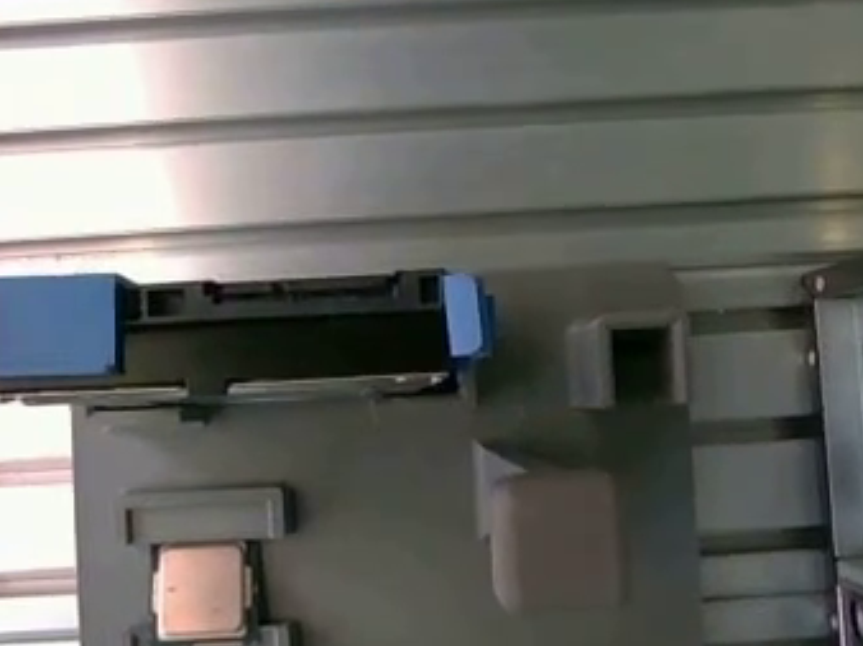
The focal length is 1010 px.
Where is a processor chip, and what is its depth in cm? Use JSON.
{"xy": [205, 583], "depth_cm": 34.3}
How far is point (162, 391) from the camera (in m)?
0.224
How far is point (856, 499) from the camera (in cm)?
34.9
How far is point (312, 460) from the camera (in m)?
0.354
